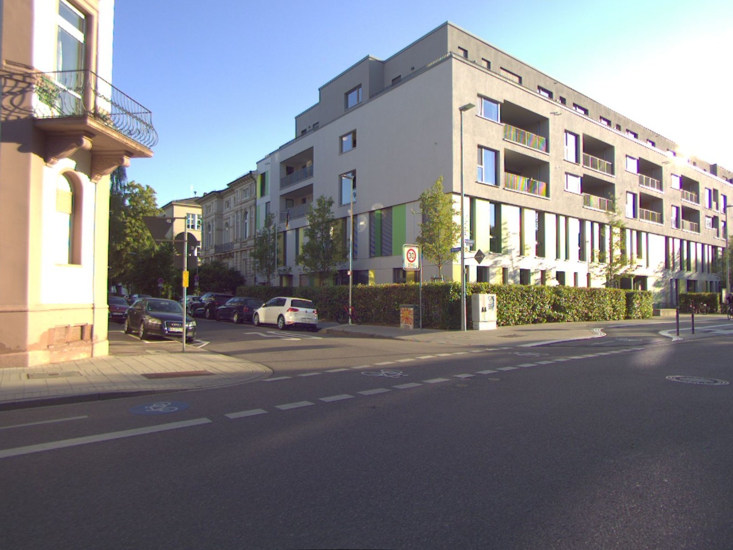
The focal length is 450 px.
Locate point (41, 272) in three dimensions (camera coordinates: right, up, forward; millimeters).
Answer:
(-6695, 40, 8952)

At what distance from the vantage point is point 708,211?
52.4 meters

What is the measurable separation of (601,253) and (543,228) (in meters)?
4.31

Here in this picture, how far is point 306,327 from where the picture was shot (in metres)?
19.2

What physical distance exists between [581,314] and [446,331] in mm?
13026

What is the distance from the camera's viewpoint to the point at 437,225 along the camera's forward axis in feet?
68.4

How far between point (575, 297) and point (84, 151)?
2288 centimetres

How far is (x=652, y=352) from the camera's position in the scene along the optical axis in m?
11.2

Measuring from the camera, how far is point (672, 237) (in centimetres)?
4503

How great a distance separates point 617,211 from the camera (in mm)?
37239

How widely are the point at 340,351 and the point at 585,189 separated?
34.0 metres

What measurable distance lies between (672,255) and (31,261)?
51013 millimetres

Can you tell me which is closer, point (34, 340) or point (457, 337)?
point (34, 340)

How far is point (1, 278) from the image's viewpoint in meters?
8.20

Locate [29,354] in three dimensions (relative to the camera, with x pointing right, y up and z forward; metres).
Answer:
(-6.55, -1.49, 8.43)

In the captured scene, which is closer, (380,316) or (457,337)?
(457,337)

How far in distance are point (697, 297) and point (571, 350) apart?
1604 inches

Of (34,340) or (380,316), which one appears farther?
(380,316)

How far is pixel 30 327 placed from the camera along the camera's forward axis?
8.55 metres

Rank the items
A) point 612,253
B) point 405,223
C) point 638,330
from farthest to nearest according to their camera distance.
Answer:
point 612,253 → point 405,223 → point 638,330

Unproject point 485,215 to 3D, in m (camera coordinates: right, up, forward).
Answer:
(6.95, 3.34, 26.77)

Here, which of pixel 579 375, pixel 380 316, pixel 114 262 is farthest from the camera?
pixel 114 262

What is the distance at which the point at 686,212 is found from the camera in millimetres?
49120
